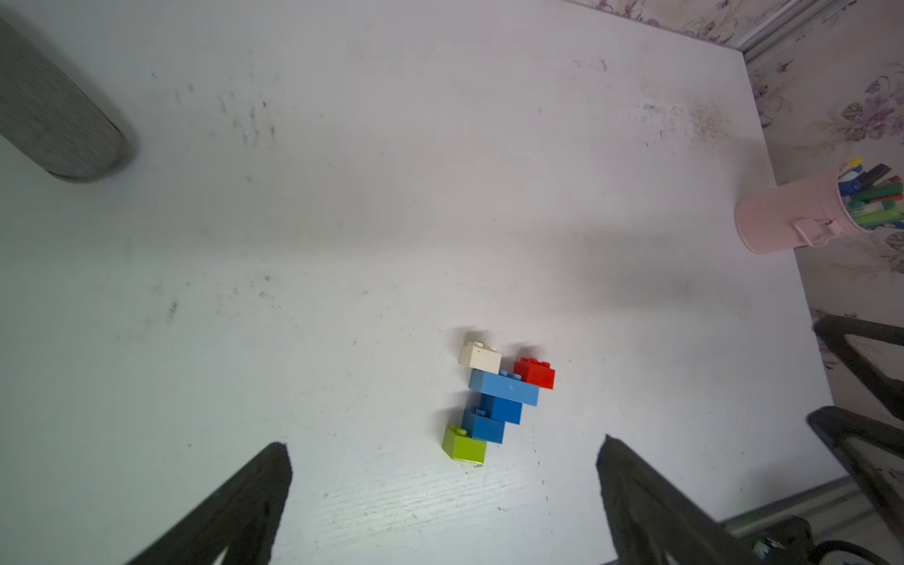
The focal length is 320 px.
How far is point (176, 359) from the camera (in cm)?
26.4
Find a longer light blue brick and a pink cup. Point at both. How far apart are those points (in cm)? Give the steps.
Longer light blue brick: at (500, 385), depth ~ 30.8 cm
Pink cup: at (795, 216), depth ~ 44.5 cm
Gap across the image ~ 47.5 cm
Depth gap = 44.5 - 30.8 = 13.7 cm
Distance = sqrt(gap across the image**2 + depth gap**2) = sqrt(47.5**2 + 13.7**2) = 49.4 cm
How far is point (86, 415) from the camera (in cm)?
24.2
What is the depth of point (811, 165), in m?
0.581
